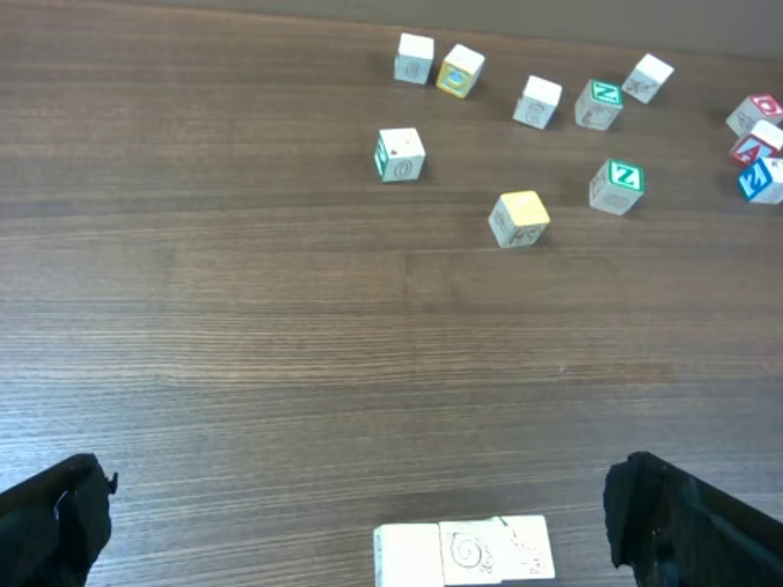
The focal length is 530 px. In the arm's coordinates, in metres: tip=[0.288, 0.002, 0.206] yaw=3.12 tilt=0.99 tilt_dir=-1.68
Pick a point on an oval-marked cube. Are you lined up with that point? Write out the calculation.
Oval-marked cube: at (615, 186)
Going straight down, the gripper lands at: (310, 564)
Offset right in the picture: about 0.228 m
Offset up in the picture: about 0.273 m
Picture right, in the arm's axes = (cos(yaw), sin(yaw)) = (cos(3.12), sin(3.12)) = (-1.000, 0.022)
Picture up, in the arm's axes = (-sin(yaw), cos(yaw)) = (-0.022, -1.000)
Move = offset right * picture right + offset up * picture up = 0.228 * (-1.000, 0.022) + 0.273 * (-0.022, -1.000) = (-0.234, -0.268) m
New position = tip + move = (0.288, 0.002) + (-0.234, -0.268) = (0.054, -0.266) m
Length of the move = sqrt((-0.234)^2 + (-0.268)^2) = 0.356 m
Lined up (within 0.02 m)? 0.356 >= 0.02, so no
